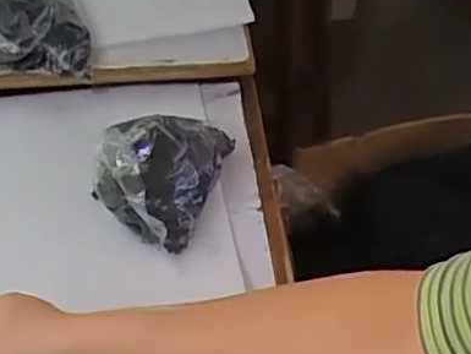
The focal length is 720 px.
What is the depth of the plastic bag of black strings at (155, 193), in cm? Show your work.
Edges: (201, 120), (142, 239)
Actual size ≈ 13.4 cm
Size in pixels = √((201 - 142)² + (239 - 120)²) = 133 px
Depth = focal length · actual size / size in pixels = 720 · 13.4 / 133 = 72.5 cm
